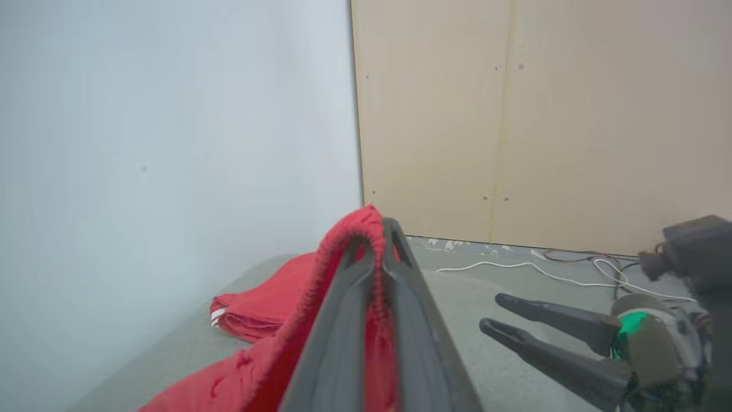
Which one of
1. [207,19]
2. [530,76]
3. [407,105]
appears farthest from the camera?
[407,105]

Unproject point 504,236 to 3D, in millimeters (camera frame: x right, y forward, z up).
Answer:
(576, 1154, -79)

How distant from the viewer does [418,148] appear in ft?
3.803

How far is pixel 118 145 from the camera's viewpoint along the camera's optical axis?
44.1 cm

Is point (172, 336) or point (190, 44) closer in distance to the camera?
point (172, 336)

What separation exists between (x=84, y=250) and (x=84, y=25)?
0.340 metres

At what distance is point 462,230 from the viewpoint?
1.216m

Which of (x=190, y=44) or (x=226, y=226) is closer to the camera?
(x=190, y=44)

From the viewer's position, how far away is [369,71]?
110.4 cm

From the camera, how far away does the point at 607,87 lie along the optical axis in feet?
2.851

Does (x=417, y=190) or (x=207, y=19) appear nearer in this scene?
(x=207, y=19)

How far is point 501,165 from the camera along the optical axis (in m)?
1.069

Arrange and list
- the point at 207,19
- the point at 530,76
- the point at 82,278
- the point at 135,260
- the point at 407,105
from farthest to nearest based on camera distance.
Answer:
the point at 407,105, the point at 530,76, the point at 207,19, the point at 135,260, the point at 82,278

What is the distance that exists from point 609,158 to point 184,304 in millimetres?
1344

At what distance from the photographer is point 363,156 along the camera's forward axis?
125.5 centimetres

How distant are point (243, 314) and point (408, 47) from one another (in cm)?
106.9

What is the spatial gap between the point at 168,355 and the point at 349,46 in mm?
1244

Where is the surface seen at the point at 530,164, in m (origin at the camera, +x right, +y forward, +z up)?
(0.612, 1.025, 0.200)

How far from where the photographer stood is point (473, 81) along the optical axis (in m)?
1.003

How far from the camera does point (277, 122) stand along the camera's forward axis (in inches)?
31.62

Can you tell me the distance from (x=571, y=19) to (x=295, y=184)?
1039mm

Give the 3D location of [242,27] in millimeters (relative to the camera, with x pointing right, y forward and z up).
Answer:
(-300, 644, 457)

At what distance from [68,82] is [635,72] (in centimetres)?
139.8
